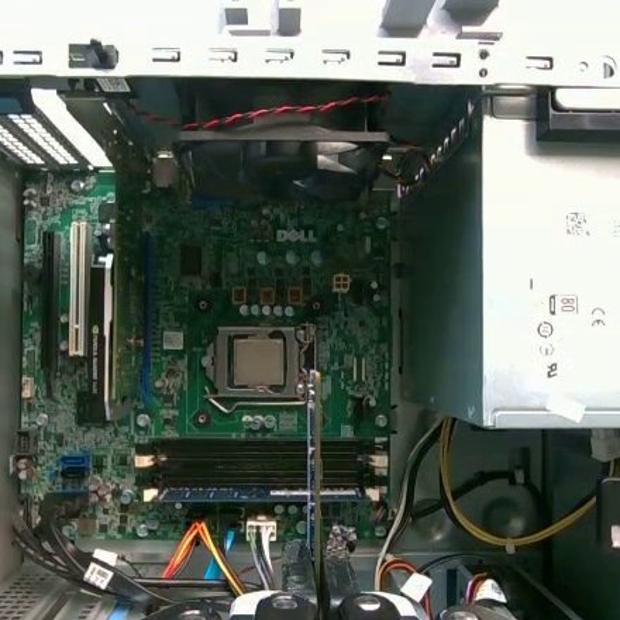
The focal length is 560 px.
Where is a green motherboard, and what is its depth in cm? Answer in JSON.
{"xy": [179, 313], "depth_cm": 37.0}
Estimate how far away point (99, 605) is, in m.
0.312
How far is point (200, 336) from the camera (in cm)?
36.9
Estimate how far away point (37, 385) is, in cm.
36.6
